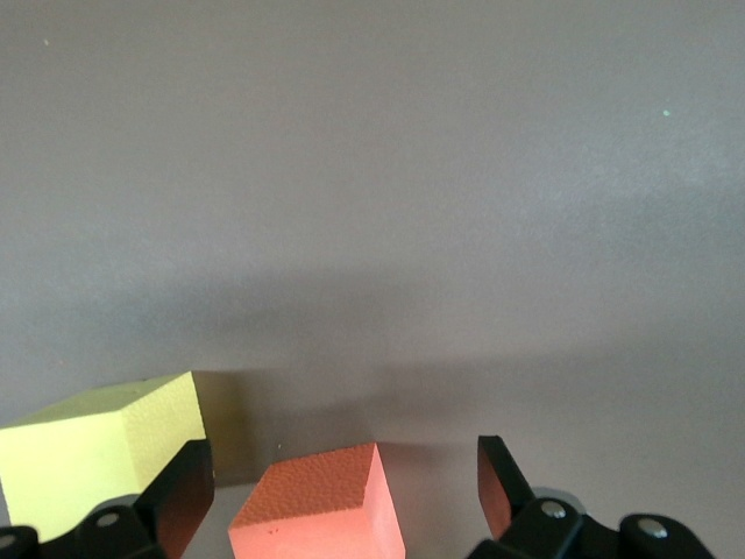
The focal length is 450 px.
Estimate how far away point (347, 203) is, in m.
0.231
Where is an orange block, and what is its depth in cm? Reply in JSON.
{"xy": [319, 506], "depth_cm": 19.1}
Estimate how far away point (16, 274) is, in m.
0.252
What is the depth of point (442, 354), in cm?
23.1
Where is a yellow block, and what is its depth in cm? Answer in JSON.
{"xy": [94, 447], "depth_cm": 18.6}
